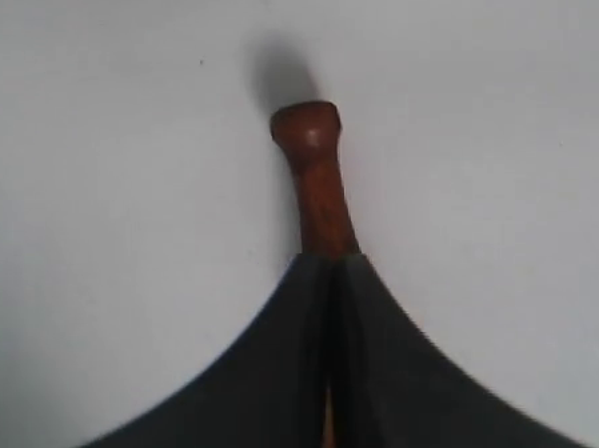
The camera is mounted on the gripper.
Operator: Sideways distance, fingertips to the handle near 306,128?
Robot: 5 mm to the left
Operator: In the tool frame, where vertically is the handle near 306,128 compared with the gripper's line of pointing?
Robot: 9 mm up
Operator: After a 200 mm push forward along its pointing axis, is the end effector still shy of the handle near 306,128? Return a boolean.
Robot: False
